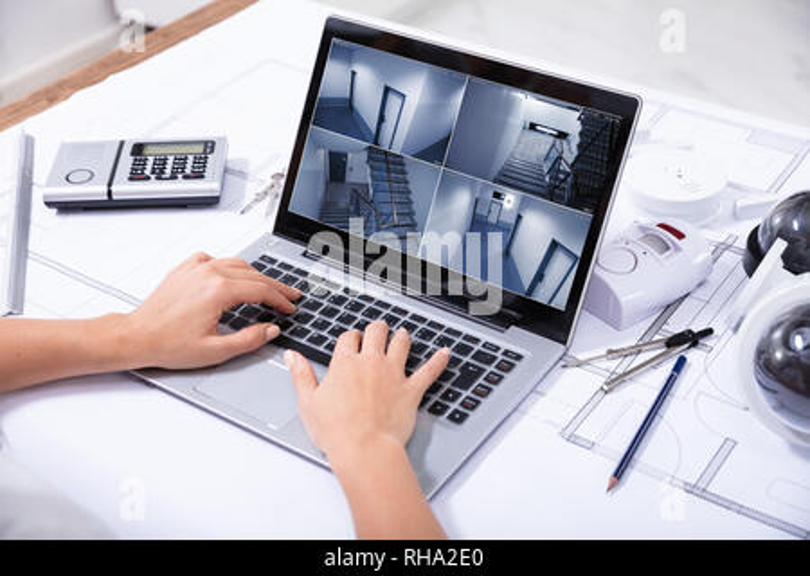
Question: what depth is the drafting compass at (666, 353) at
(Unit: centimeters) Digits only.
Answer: 111.8

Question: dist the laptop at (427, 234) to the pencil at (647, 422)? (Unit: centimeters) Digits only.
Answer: 26.0

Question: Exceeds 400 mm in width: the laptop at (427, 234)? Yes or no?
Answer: No

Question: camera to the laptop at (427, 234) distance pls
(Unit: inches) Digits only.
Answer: 45.3

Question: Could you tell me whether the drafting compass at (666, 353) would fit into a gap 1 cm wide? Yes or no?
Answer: No

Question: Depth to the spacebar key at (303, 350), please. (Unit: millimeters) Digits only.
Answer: 1095

